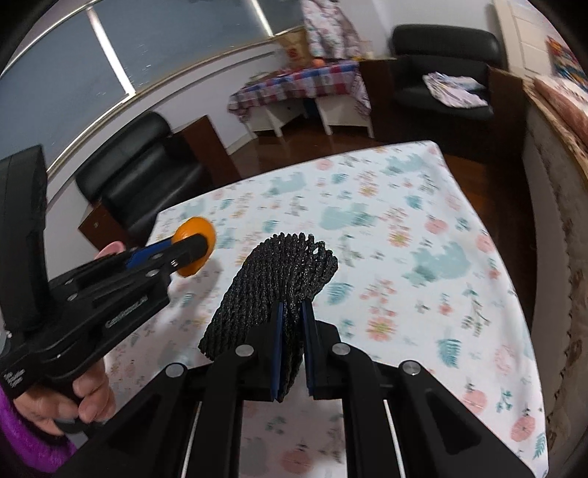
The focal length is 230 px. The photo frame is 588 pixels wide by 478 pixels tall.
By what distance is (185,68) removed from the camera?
4.350 feet

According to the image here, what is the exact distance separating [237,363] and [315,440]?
0.372 feet

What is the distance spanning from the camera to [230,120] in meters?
1.894

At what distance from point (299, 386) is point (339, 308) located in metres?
0.072

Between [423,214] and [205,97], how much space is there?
207.5 cm

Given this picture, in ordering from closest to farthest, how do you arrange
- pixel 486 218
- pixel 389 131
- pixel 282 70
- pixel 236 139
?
pixel 486 218, pixel 389 131, pixel 282 70, pixel 236 139

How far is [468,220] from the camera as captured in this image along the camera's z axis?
0.595 ft

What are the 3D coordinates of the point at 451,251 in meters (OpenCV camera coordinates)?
(0.146, 0.010, 0.174)

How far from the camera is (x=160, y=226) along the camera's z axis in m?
0.390

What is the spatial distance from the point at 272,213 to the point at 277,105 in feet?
6.104

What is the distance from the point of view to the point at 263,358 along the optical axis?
0.247 feet

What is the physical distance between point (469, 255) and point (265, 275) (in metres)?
0.180

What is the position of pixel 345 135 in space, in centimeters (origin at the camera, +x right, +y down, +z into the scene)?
(37.5, -75.0, 150.1)

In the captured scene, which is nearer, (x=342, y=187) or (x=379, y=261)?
(x=379, y=261)

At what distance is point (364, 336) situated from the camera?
0.158 m

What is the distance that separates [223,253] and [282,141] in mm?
1763

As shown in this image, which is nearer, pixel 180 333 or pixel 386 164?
pixel 180 333

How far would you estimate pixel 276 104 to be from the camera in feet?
5.734

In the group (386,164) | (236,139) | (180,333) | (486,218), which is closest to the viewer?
(180,333)

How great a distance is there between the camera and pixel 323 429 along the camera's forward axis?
0.117 metres

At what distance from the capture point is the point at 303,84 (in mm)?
1294

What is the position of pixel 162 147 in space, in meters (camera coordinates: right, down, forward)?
(-0.907, -0.646, 1.292)
